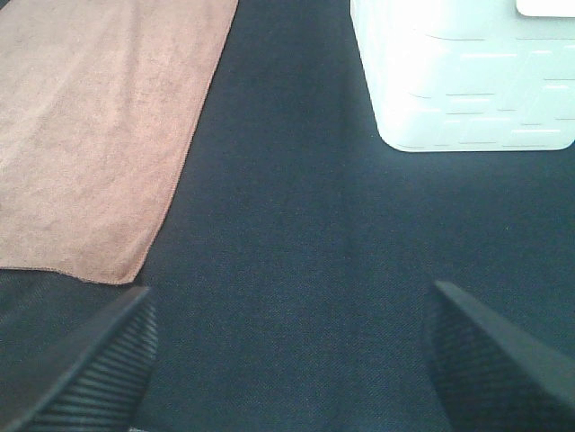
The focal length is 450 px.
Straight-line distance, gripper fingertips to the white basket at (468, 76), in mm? 336 mm
